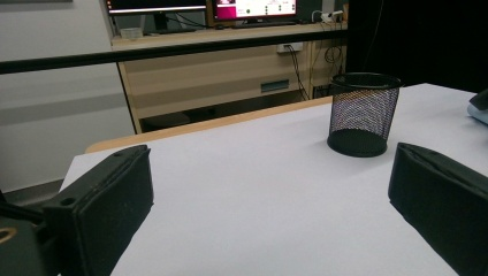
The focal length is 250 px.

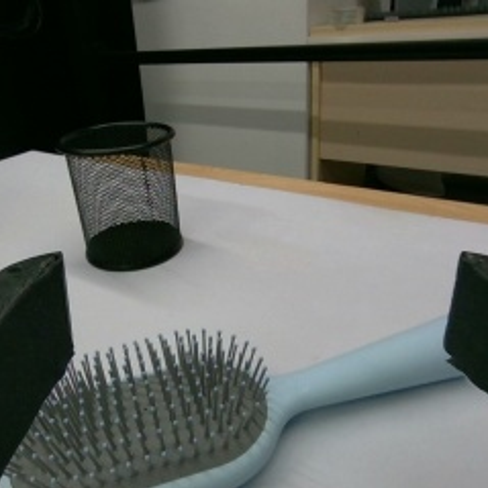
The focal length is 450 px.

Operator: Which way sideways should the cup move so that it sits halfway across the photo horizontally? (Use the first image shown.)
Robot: left
